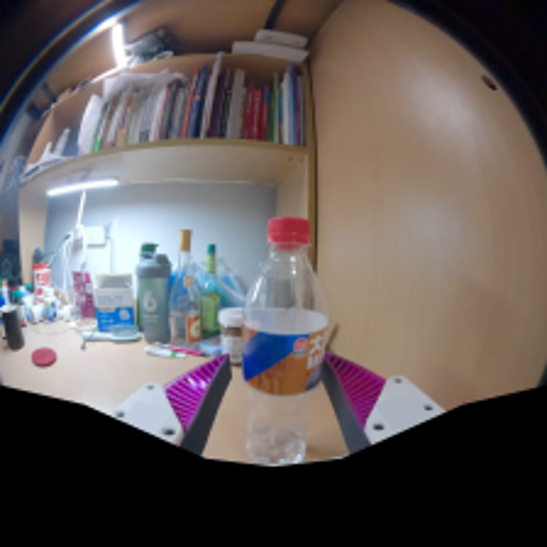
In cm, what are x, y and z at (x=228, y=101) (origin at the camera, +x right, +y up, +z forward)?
(-11.5, 42.2, 38.7)

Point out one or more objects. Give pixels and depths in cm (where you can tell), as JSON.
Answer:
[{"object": "clear plastic water bottle", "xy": [284, 330]}, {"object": "green bottle", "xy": [155, 299], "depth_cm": 45.1}, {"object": "strip light", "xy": [84, 186]}, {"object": "yellow cap", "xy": [186, 240], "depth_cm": 45.8}, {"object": "wooden shelf", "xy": [184, 155], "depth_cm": 41.4}, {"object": "large plain beige panel", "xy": [428, 196], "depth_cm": 17.6}]

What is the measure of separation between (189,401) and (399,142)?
0.330m

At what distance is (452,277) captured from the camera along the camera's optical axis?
0.153m

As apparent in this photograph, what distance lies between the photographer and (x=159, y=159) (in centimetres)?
41.8

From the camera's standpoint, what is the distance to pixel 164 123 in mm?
381

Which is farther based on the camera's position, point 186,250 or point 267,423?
point 186,250

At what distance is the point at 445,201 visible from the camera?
0.154 meters

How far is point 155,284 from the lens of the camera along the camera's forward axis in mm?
449

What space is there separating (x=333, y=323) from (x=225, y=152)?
43.4 cm

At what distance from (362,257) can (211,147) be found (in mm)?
378

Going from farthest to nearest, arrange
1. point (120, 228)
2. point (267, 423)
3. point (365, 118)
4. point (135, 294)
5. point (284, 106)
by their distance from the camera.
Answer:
point (120, 228), point (135, 294), point (284, 106), point (365, 118), point (267, 423)

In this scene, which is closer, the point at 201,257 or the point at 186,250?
the point at 186,250

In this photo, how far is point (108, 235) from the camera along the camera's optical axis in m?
0.636

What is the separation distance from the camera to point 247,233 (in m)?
0.756

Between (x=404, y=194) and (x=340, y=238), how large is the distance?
6.40 inches

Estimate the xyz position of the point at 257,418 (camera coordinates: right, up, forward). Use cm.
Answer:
(-1.4, -12.3, 14.7)

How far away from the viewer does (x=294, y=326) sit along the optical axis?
5.20 inches
